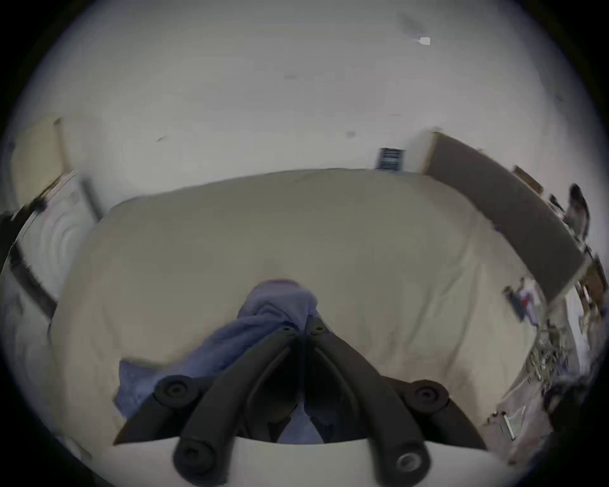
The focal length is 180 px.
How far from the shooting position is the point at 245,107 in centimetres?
63.3

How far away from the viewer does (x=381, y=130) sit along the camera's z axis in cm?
82.8

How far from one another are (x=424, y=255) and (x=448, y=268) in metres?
0.087

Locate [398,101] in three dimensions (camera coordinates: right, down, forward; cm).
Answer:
(52.6, -80.1, 70.4)

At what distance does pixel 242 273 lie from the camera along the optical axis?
384 mm

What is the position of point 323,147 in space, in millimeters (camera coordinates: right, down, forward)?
(96, -505, 850)

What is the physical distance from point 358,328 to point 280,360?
27.9 cm

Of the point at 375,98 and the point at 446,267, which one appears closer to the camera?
the point at 446,267

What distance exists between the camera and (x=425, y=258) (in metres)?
0.435

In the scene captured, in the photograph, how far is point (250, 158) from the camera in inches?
31.74

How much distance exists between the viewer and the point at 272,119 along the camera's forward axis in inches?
27.47

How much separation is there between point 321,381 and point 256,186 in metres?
0.728

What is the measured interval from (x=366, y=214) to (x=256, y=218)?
0.355m

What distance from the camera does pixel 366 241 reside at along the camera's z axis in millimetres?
475

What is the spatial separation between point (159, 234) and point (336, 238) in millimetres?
565

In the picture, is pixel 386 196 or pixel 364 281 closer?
pixel 364 281

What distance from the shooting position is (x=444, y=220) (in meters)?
0.568

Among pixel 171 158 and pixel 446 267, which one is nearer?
pixel 446 267

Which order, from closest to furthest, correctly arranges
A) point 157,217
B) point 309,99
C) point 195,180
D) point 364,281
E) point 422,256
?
point 364,281, point 422,256, point 157,217, point 309,99, point 195,180

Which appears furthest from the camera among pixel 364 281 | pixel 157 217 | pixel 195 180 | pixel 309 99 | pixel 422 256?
pixel 195 180

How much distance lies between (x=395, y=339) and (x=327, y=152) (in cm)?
89.3

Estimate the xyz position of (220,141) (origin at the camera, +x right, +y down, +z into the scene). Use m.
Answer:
(-0.403, -0.489, 0.708)

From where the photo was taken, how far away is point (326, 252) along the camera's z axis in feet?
1.452
